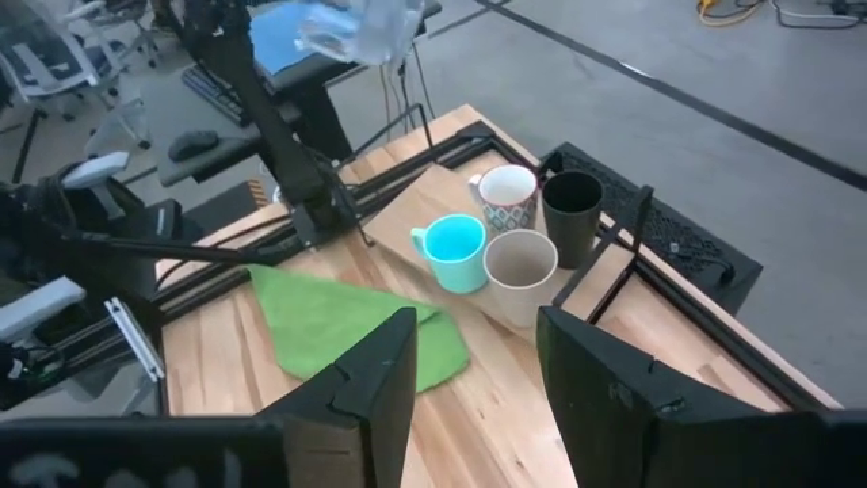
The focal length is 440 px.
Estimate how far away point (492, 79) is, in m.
2.630
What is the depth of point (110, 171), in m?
1.490
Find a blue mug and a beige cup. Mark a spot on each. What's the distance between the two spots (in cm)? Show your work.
Blue mug: at (450, 243), depth ≈ 63.6 cm
Beige cup: at (522, 251), depth ≈ 55.3 cm
Difference across the image ≈ 8.8 cm
Depth difference = 63.6 - 55.3 = 8.3 cm
Straight-line distance = √(difference across the image² + depth difference²) = √(8.8² + 8.3²) = 12.1 cm
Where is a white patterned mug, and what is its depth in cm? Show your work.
Position in the image: (504, 189)
Edges: (477, 201), (538, 194)
Apparent size = √((538 - 477)² + (201 - 194)²) = 61 px
Actual size ≈ 8.4 cm
Depth = focal length × actual size / apparent size = 440 × 8.4 / 61 = 60.6 cm
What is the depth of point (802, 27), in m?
2.308
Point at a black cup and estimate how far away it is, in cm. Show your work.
Position in the image: (573, 189)
Edges: (545, 220), (598, 220)
Apparent size = 598 - 545 = 53 px
Actual size ≈ 6.4 cm
Depth = focal length × actual size / apparent size = 440 × 6.4 / 53 = 53.1 cm
